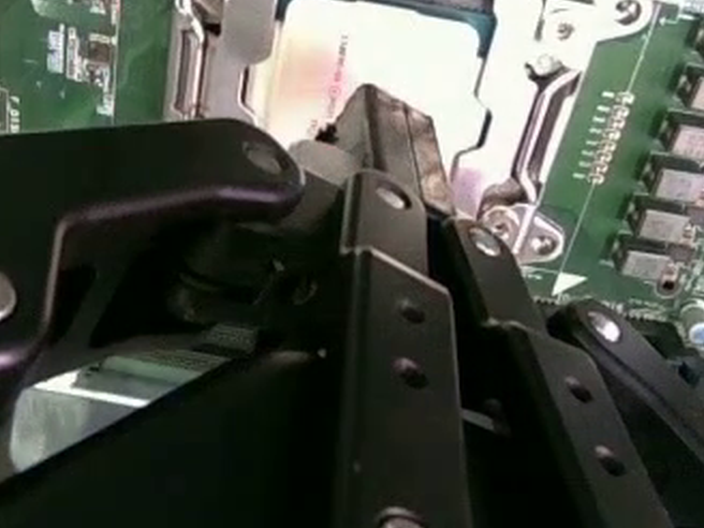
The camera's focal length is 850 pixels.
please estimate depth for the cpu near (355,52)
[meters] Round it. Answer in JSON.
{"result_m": 0.17}
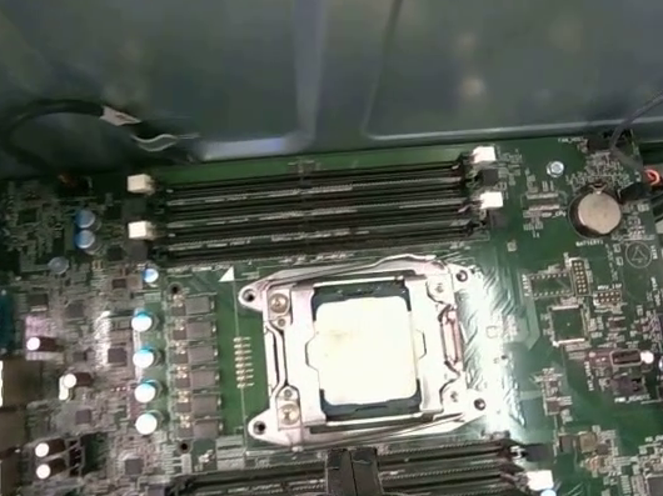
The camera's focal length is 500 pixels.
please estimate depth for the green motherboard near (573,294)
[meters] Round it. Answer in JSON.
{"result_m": 0.23}
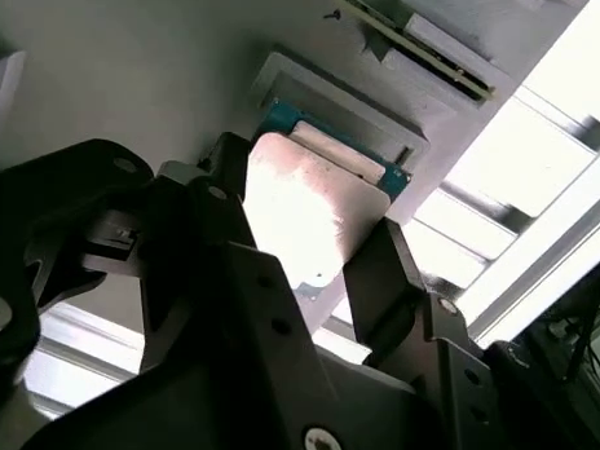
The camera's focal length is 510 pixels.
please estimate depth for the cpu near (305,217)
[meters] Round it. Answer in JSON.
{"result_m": 0.15}
